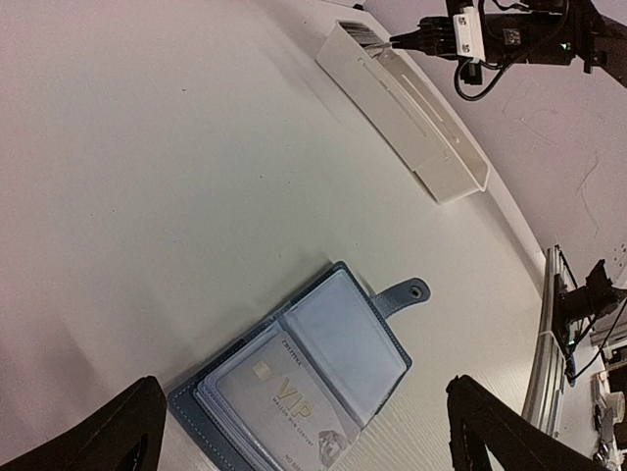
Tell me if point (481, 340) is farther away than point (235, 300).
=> yes
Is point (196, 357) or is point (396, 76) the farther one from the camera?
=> point (396, 76)
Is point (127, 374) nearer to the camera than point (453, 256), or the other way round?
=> point (127, 374)
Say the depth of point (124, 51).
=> 9.1 inches
